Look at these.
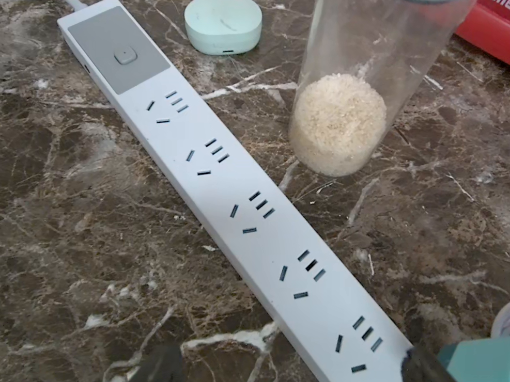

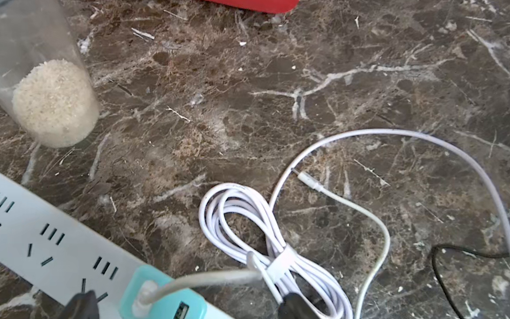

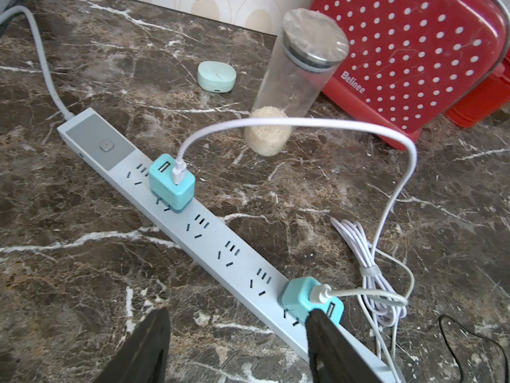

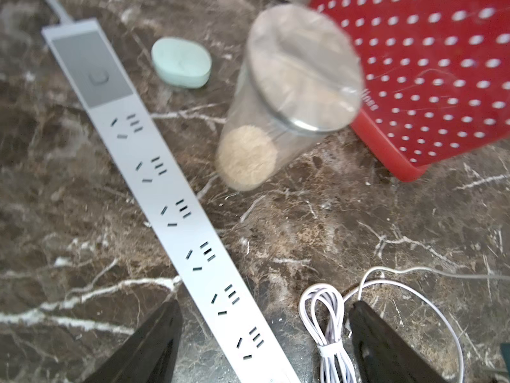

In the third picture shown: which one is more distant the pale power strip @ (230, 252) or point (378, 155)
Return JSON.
{"answer": "point (378, 155)"}
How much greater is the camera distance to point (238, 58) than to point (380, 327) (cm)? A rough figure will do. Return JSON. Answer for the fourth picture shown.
{"answer_cm": 21}
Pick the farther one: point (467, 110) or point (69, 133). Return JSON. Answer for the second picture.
{"answer": "point (467, 110)"}
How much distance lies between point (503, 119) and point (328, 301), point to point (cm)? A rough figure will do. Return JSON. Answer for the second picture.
{"answer_cm": 26}
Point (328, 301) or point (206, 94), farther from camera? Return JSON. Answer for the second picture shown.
{"answer": "point (206, 94)"}
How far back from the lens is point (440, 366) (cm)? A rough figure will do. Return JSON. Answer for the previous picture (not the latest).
{"answer_cm": 30}
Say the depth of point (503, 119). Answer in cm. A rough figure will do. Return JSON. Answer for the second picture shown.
{"answer_cm": 35}
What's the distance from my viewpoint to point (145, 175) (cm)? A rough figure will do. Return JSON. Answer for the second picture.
{"answer_cm": 23}
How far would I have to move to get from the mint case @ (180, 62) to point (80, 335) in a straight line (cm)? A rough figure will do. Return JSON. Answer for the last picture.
{"answer_cm": 25}
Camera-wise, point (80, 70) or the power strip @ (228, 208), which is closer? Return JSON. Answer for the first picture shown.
{"answer": "power strip @ (228, 208)"}
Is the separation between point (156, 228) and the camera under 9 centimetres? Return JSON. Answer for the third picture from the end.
{"answer": false}
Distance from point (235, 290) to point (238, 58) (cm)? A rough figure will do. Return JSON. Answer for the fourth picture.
{"answer_cm": 26}
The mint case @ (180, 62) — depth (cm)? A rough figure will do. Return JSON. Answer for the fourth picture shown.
{"answer_cm": 23}
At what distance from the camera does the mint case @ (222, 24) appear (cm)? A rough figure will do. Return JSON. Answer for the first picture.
{"answer_cm": 26}
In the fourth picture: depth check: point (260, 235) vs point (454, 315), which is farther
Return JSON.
{"answer": "point (454, 315)"}
